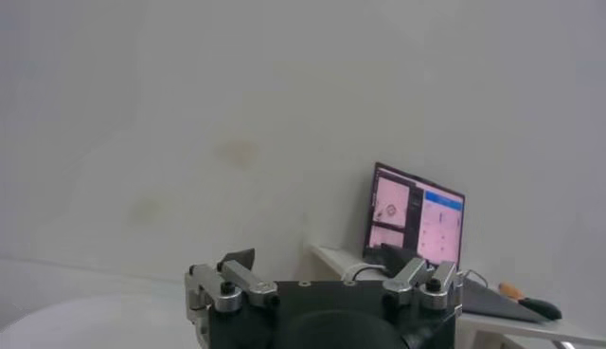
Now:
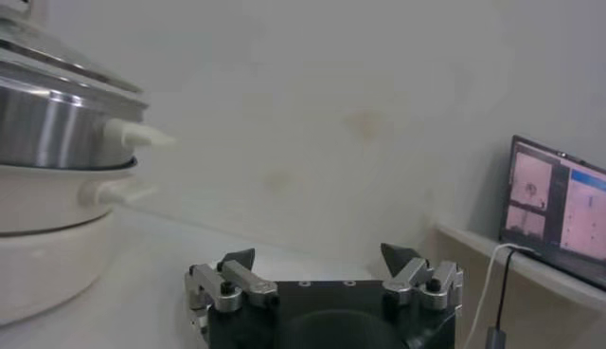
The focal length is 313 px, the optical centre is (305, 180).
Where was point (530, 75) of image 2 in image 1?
[390, 109]
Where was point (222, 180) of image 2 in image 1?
[81, 212]
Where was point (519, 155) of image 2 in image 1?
[381, 179]
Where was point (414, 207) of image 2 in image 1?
[290, 230]
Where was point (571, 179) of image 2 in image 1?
[425, 199]
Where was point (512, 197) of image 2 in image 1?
[375, 218]
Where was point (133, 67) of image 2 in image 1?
out of view
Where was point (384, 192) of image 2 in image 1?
[260, 217]
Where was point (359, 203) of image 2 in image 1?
[235, 229]
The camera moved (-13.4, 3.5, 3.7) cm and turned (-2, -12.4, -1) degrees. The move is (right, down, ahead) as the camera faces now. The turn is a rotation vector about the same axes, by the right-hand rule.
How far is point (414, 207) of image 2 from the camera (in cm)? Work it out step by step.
In image 1: (290, 230)
Lens distortion: small
Corrected for the turn = (290, 230) rotated by (2, 12.4, 1) degrees = (357, 220)
Shift in x = 357 - 414 = -57 px
Pixels from centre = 357 - 305 = 52 px
Depth = (focal length * move right - pixels from centre * move ahead) / shift = (313 * (-13.4) - 52 * 3.7) / (-57) = (-4194.2 - 192.4) / (-57) = -4386.6 / (-57) = 77.0 cm
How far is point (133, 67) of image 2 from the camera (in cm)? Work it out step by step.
In image 1: out of view, so can't triangulate
Estimated depth ~ 62.4 cm
